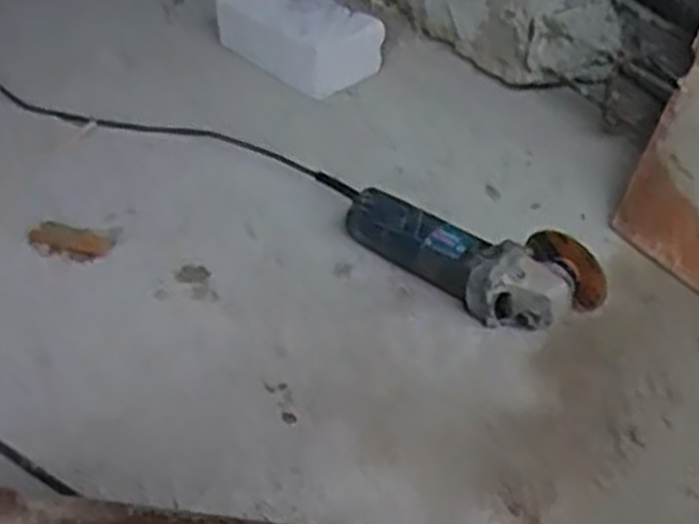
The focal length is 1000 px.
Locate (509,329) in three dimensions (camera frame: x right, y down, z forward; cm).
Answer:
(15.6, 6.5, 96.8)

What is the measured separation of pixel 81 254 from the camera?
1033 millimetres

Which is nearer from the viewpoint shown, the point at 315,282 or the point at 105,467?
the point at 105,467

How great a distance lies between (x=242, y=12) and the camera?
1341 millimetres

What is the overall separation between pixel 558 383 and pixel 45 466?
1.503 ft

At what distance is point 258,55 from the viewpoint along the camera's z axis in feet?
4.306

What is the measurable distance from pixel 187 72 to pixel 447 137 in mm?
343

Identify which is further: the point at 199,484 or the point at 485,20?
the point at 485,20

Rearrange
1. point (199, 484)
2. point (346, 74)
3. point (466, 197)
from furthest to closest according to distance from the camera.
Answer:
point (346, 74) → point (466, 197) → point (199, 484)

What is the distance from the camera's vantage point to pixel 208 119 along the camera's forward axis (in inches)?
49.65

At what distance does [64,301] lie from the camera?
3.229ft

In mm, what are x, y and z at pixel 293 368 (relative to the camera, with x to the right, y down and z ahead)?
(-52, 99, 927)

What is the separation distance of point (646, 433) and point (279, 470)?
0.329m

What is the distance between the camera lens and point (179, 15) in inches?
55.57

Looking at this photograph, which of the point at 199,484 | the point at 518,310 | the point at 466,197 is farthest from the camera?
the point at 466,197

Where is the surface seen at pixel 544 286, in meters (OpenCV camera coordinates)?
(0.184, 0.023, 0.936)

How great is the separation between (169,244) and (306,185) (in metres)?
0.172

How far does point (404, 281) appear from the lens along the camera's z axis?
1.028 m

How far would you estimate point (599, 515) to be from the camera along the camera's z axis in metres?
0.806

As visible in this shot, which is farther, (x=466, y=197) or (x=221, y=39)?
(x=221, y=39)

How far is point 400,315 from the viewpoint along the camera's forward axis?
98.8 centimetres

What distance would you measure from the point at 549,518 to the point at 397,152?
0.541 m

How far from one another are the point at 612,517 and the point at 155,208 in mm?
588
